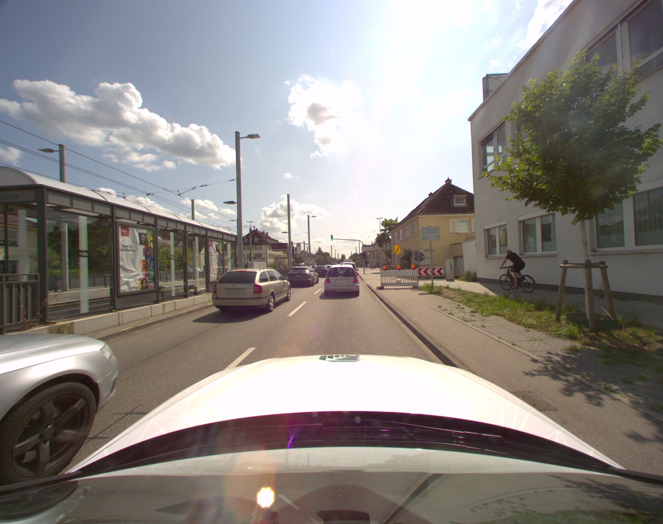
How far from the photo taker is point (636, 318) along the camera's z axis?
492 cm

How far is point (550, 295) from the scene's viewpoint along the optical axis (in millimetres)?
8743

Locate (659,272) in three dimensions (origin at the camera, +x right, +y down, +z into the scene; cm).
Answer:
(856, 32, 656)

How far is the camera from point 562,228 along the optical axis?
9344 mm

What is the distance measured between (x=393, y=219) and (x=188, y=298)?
37.3m

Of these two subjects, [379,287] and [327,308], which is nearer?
[327,308]

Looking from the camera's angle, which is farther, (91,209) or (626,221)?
(626,221)

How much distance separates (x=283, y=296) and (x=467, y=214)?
843 inches

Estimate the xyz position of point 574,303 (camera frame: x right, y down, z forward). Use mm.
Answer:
(6882, 1212, 7156)

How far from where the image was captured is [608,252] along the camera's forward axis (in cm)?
770

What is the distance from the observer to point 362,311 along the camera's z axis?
808 centimetres

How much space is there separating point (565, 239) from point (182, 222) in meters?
13.9

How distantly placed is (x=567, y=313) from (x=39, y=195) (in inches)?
418

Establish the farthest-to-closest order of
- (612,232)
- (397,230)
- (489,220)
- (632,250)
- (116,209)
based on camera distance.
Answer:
(397,230), (489,220), (612,232), (632,250), (116,209)

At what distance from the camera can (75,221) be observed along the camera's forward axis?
690cm

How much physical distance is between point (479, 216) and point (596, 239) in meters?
6.75

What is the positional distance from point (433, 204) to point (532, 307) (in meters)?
20.2

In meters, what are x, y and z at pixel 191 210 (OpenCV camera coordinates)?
(-15.38, -5.27, 26.38)

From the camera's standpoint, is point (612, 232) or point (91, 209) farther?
point (612, 232)

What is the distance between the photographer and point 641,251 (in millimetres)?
6895

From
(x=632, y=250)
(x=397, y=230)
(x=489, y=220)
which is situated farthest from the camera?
(x=397, y=230)

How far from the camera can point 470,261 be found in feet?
56.6

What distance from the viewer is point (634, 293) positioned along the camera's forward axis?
280 inches
